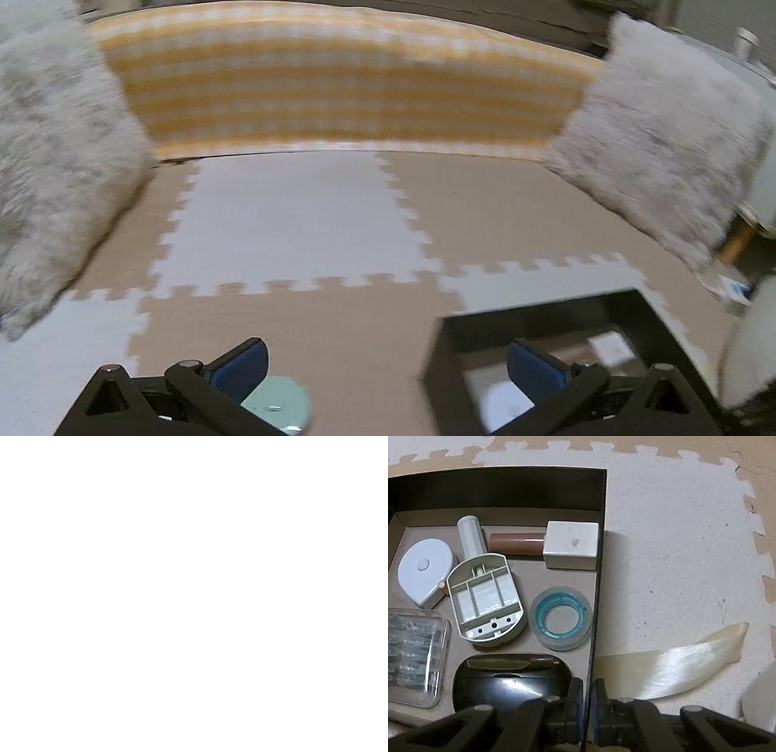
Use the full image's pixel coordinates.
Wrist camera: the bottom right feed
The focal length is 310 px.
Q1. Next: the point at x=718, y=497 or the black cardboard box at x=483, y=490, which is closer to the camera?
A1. black cardboard box at x=483, y=490

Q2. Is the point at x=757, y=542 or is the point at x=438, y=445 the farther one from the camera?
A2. point at x=438, y=445

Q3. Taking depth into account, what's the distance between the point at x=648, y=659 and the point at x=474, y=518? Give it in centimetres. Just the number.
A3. 17.4

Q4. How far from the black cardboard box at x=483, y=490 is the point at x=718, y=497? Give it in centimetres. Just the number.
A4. 21.5

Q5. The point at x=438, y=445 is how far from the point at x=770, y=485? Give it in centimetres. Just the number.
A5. 39.0

